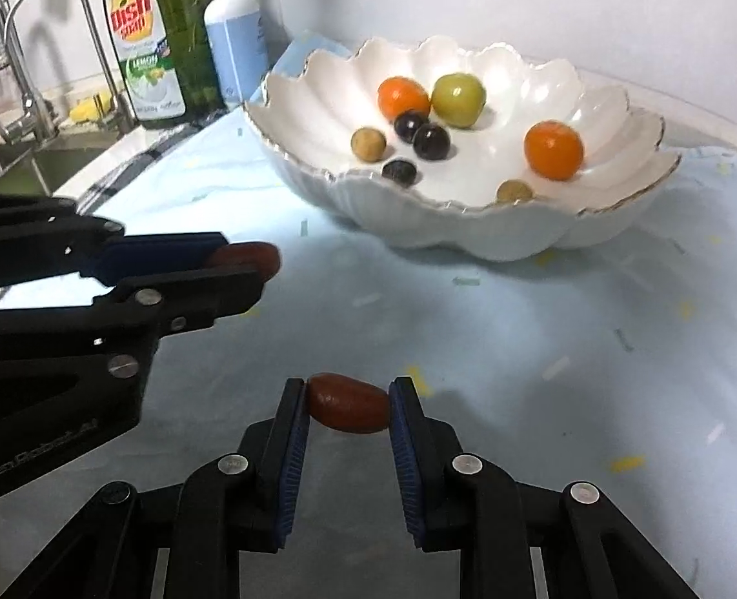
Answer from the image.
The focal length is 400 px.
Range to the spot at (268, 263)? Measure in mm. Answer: 142 mm
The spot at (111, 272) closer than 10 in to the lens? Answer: Yes
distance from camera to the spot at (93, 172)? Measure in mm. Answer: 336 mm
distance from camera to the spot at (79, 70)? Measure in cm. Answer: 48.0 cm
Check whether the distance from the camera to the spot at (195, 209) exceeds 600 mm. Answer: No
